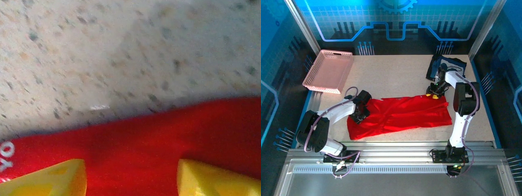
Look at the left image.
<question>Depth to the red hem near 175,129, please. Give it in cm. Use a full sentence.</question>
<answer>Measured from the camera, the red hem near 175,129 is 8.4 cm away.</answer>
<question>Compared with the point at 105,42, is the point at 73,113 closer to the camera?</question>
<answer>nope</answer>
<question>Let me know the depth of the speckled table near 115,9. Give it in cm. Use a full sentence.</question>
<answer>The photo places the speckled table near 115,9 at a depth of 7.2 cm.</answer>
